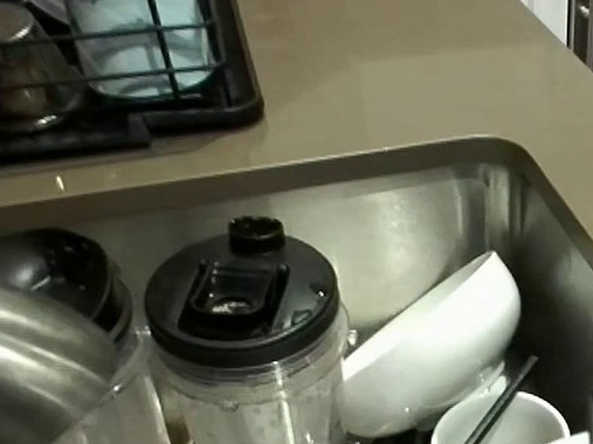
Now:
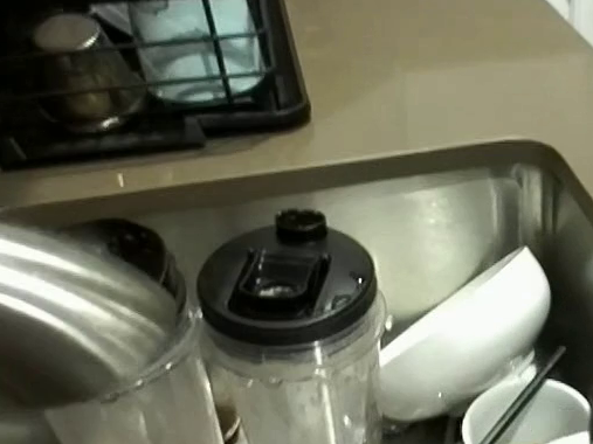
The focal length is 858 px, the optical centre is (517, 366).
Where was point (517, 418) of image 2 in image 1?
[488, 433]
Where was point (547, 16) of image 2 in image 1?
[508, 3]
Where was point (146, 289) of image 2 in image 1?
[80, 330]
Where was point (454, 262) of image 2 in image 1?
[418, 266]
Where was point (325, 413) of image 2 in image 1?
[286, 434]
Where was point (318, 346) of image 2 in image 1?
[278, 366]
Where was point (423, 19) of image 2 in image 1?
[381, 10]
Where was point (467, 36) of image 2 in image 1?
[427, 28]
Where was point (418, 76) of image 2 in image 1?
[377, 70]
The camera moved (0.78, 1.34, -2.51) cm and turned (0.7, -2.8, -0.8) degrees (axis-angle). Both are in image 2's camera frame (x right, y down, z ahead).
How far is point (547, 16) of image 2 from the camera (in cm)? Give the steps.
Match in image 1: (508, 3)
Lens distortion: small
Corrected for the turn = (508, 3) rotated by (-0.7, 2.8, 0.8) degrees = (555, 15)
Shift in x = 555 - 547 = 8 px, too small to triangulate
Estimated depth ~ 83.1 cm
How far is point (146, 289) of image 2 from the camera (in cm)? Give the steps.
Match in image 1: (80, 330)
Lens distortion: small
Corrected for the turn = (80, 330) rotated by (-0.7, 2.8, 0.8) degrees = (132, 336)
Shift in y = 336 - 289 = 47 px
Pixels from centre = 336 - 366 = -30 px
Depth = (focal length * move down - pixels from centre * move ahead) / shift = (858 * 1.34 - (-30) * (-2.51)) / 47 = (1149.72 - 75.3) / 47 = 1074.42 / 47 = 22.9 cm
